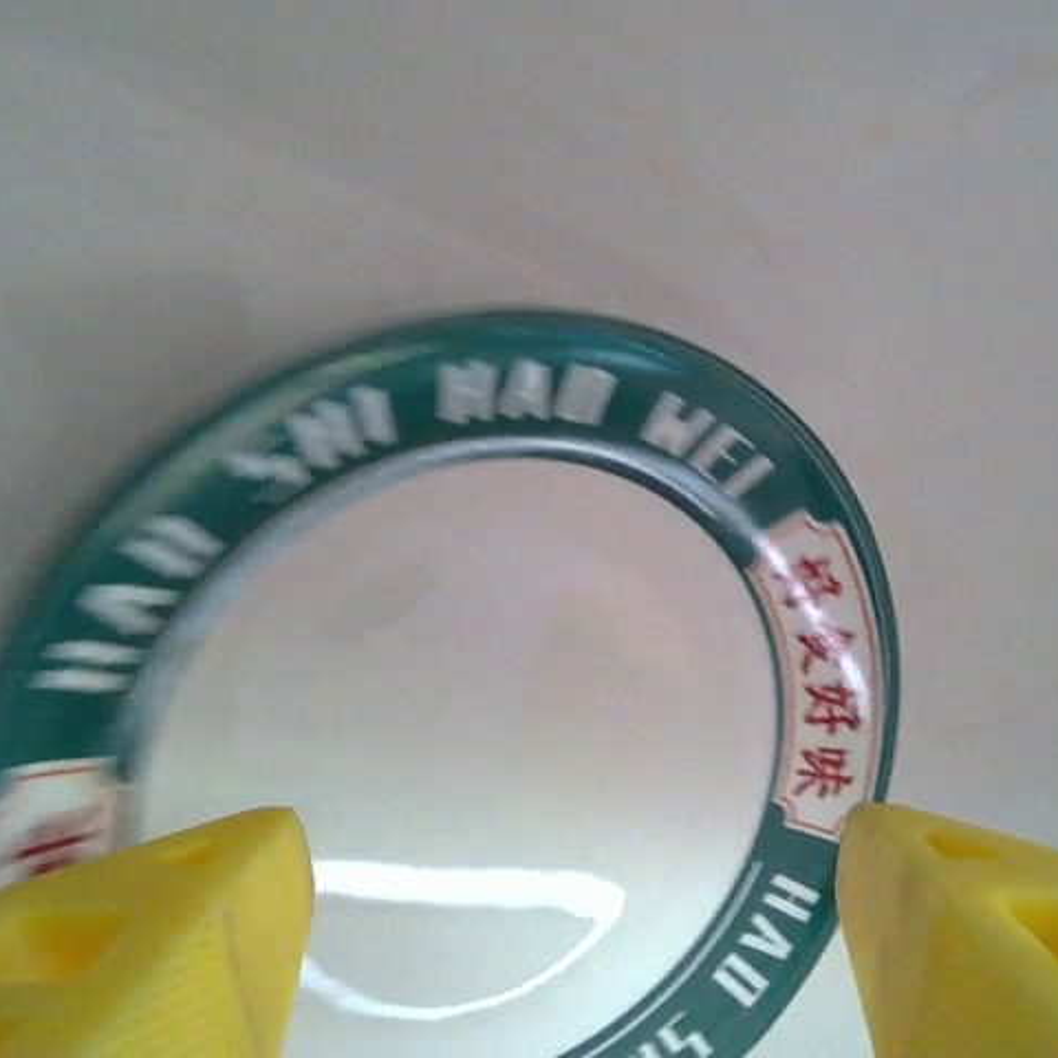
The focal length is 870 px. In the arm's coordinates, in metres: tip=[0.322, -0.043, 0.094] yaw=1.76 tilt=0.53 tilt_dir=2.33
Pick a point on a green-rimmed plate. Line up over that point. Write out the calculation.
Green-rimmed plate: pixel (448, 684)
Spot straight below the gripper: (398, 661)
Error right in the image ~ 0.009 m
Error up in the image ~ -0.006 m
Image right, in the arm's axes = (cos(yaw), sin(yaw)) = (cos(1.76), sin(1.76)) = (-0.188, 0.982)
Image up, in the arm's axes = (-sin(yaw), cos(yaw)) = (-0.982, -0.188)
Move = error right * image right + error up * image up = 0.009 * (-0.188, 0.982) + (-0.006) * (-0.982, -0.188) = (0.004, 0.010) m
Goal = tip + move = (0.322, -0.043) + (0.004, 0.010) = (0.326, -0.033) m
Length of the move = sqrt(0.004**2 + 0.010**2) = 0.011 m
Lined up already (within 0.02 m)? 0.011 < 0.02, so yes
